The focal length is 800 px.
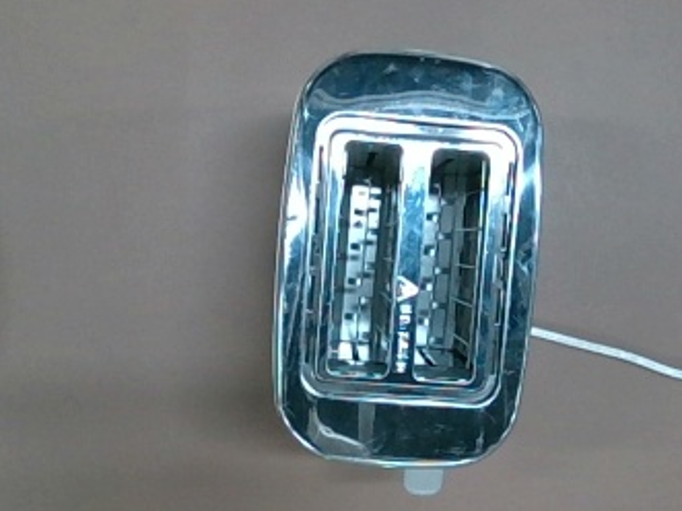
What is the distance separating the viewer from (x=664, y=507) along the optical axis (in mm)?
655

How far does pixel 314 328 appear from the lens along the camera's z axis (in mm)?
472

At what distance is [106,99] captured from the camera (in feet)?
2.140

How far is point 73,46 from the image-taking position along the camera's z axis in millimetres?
652

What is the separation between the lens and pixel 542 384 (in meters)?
0.654

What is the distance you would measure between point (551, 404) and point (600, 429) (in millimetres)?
48

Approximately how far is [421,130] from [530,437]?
312 mm

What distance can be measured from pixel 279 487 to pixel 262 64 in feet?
1.128

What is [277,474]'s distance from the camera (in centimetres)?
65.5

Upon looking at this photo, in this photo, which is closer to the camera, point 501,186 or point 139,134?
point 501,186

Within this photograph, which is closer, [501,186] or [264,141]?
[501,186]

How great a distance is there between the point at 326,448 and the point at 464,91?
226 mm

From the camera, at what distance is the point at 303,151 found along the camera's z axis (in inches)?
18.73

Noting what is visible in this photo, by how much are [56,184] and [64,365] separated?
0.146 meters

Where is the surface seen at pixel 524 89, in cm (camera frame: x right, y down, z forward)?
(11.0, -9.9, 47.3)

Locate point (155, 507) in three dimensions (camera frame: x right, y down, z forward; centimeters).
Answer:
(-15.1, 20.7, 65.6)

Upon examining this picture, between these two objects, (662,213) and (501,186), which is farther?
(662,213)

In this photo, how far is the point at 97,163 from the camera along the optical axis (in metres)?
0.653

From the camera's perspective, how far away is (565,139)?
2.137 ft

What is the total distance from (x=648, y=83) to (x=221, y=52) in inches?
13.79

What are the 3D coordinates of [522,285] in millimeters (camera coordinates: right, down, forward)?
(111, 18, 480)
